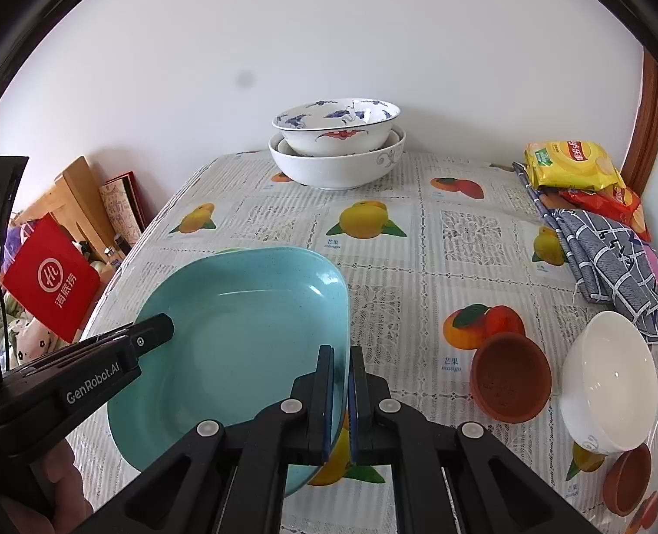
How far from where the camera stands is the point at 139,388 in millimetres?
124

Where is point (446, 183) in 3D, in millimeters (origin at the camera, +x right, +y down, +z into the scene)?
(174, -129, 362)

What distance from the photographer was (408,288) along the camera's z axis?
0.242m

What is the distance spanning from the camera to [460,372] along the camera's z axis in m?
0.182

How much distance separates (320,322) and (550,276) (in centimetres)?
27.1

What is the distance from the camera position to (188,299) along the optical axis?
170mm

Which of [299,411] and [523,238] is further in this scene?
[523,238]

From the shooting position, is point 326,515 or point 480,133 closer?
point 326,515

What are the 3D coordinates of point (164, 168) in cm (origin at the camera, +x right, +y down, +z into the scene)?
(-42.2, -26.1, 56.3)

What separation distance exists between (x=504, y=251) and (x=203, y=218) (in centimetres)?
40.3

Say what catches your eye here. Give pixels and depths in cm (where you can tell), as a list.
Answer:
- painted bowl [337,125]
- small white bowl [608,381]
- brown cup [509,381]: 15.8 cm
- large white bowl [334,164]: 30.0 cm

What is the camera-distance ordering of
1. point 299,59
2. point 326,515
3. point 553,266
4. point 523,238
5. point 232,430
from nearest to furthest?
point 232,430 → point 326,515 → point 553,266 → point 523,238 → point 299,59

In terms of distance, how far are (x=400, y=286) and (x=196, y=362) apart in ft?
0.605

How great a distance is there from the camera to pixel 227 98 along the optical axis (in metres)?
0.434

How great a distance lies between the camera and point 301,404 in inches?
2.89

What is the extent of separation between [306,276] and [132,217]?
72.9 centimetres

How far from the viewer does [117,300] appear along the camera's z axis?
27.4 cm

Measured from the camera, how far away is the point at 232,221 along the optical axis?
344 millimetres
